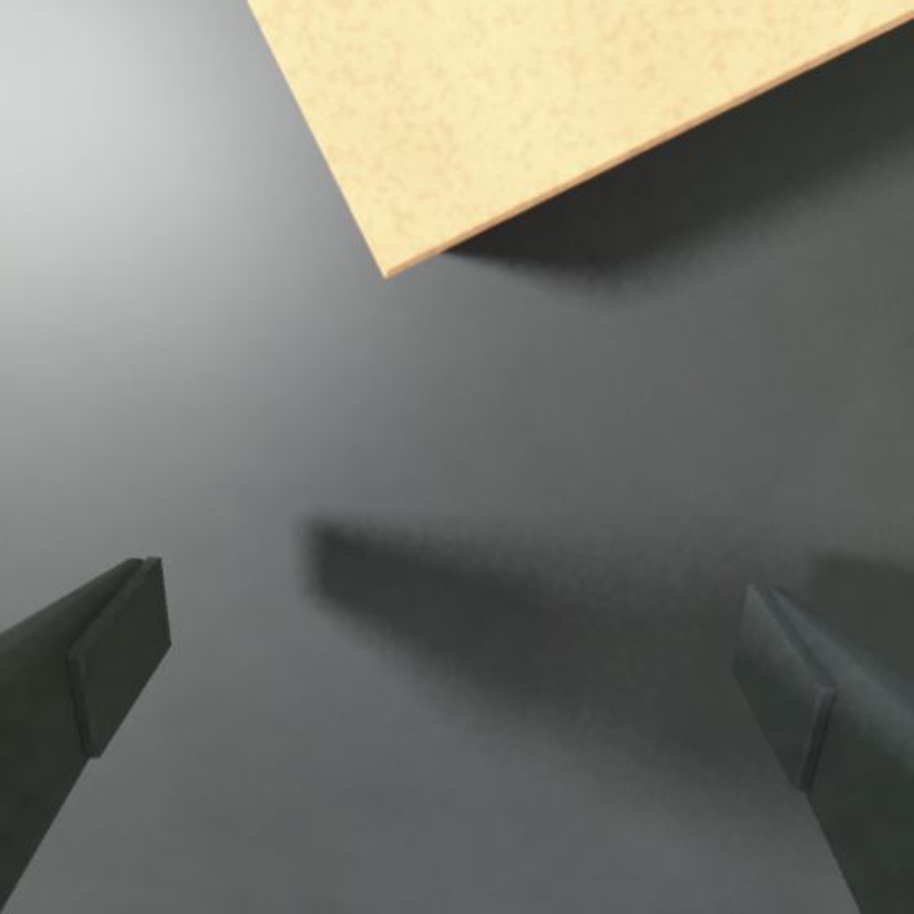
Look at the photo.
jaw alignment to pixel (630, 782): 39 mm right and 59 mm down.
pixel (185, 232) offset above or below gripper aim (wrist camera): 59 mm up.
pixel (882, 97) alignment move from the tool axis: 67 mm right and 80 mm up.
